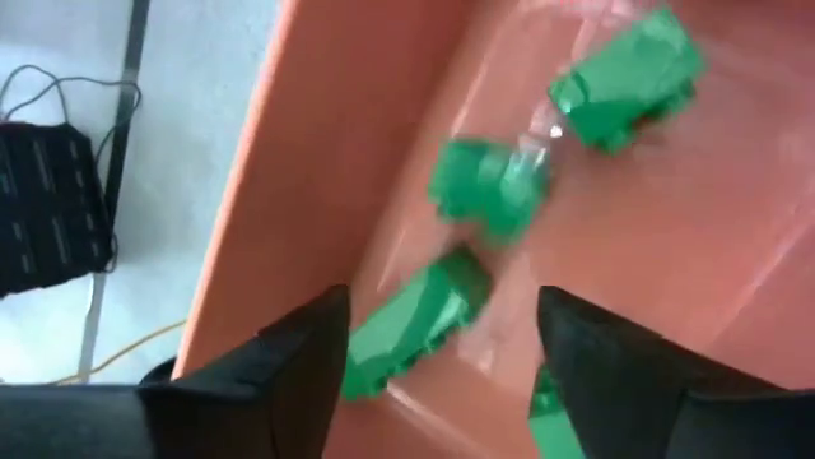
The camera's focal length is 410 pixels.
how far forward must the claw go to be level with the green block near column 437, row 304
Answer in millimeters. Something like 19 mm.
